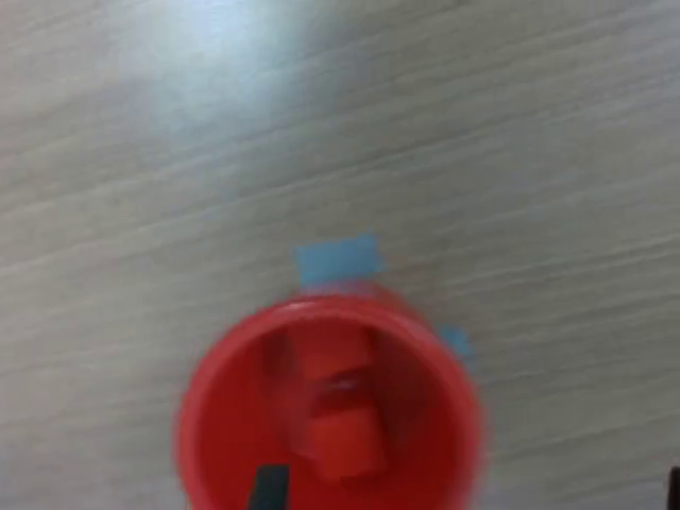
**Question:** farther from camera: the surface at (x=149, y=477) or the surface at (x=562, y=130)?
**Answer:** the surface at (x=149, y=477)

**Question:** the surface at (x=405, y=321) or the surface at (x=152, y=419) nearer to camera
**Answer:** the surface at (x=405, y=321)

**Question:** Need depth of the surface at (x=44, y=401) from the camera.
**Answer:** 287 mm

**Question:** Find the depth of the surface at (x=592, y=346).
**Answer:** 265 mm

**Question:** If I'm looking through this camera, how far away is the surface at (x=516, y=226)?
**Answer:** 258 mm

